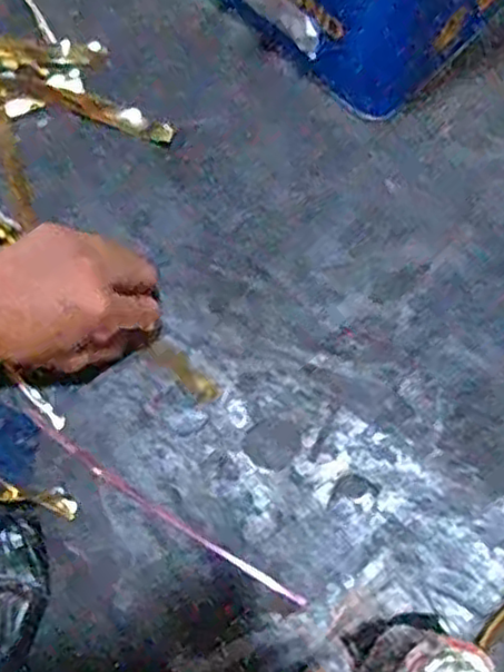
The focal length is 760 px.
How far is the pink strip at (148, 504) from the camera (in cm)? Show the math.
Endpoints: (28, 414), (303, 607)
Actual size ~ 23.1 cm
Size in the image = sqrt((303 - 28)**2 + (607 - 414)**2) = 336 px
Depth = focal length * actual size / size in the image = 760 * 23.1 / 336 = 52.2 cm
